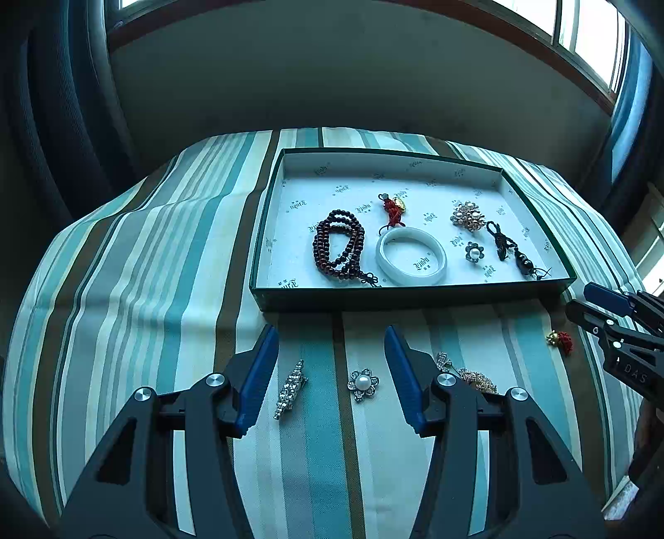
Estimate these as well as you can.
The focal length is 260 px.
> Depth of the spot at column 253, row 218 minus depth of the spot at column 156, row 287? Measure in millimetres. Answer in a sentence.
The depth gap between the spot at column 156, row 287 and the farther spot at column 253, row 218 is 62 millimeters.
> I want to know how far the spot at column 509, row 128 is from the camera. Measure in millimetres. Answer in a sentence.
Relative to the camera, the spot at column 509, row 128 sits at a depth of 658 millimeters.
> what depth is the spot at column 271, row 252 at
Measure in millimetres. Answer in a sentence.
In camera coordinates, the spot at column 271, row 252 has a depth of 236 millimeters.
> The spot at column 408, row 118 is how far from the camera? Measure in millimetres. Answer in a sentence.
As far as I can tell, the spot at column 408, row 118 is 665 millimeters from the camera.
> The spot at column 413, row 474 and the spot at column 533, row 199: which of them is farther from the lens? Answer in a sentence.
In terms of distance to the camera, between the spot at column 413, row 474 and the spot at column 533, row 199 the larger belongs to the spot at column 533, row 199.
